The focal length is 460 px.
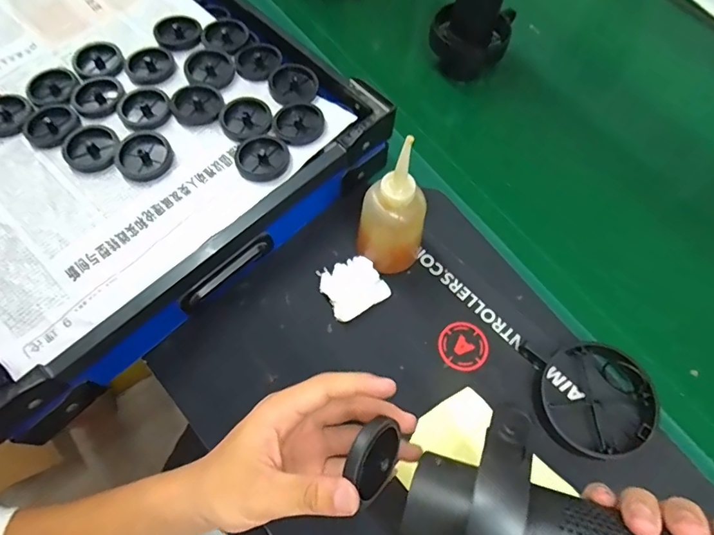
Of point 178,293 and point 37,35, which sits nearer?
point 178,293

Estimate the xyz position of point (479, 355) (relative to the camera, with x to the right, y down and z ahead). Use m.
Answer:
(0.119, 0.085, 0.448)

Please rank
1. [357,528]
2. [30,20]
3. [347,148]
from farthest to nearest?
1. [30,20]
2. [357,528]
3. [347,148]

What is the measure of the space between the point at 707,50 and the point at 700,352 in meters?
0.436

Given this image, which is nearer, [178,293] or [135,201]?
[178,293]

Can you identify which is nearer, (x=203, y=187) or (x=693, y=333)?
(x=203, y=187)

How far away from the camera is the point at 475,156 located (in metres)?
0.719

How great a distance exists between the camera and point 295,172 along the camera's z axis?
0.466 meters

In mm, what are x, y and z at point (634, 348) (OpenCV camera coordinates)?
(303, 89, 505)

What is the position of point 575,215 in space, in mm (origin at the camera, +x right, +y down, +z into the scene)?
(344, -82, 726)

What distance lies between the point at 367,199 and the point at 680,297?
0.545m

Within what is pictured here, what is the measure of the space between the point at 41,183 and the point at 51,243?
0.082 meters

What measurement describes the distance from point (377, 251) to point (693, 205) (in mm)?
534

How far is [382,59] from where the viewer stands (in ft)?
4.711

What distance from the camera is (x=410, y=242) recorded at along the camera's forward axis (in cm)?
44.3

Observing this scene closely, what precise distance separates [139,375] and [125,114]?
964mm

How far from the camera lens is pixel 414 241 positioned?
1.474 feet

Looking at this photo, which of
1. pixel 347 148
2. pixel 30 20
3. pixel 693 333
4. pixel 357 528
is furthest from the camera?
pixel 693 333

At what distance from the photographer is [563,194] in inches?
28.38

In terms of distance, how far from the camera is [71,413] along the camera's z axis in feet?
1.364

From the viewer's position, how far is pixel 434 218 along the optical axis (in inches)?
20.43

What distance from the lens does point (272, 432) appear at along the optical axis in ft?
0.934

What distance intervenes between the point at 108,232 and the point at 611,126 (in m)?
0.691
